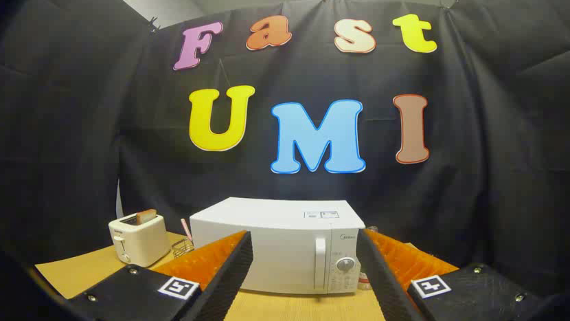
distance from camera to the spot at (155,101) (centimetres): 97.9
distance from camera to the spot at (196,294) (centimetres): 7.5
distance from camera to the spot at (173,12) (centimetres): 164.5
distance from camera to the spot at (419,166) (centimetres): 75.2
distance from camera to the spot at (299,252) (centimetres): 45.0
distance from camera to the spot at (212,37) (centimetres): 98.4
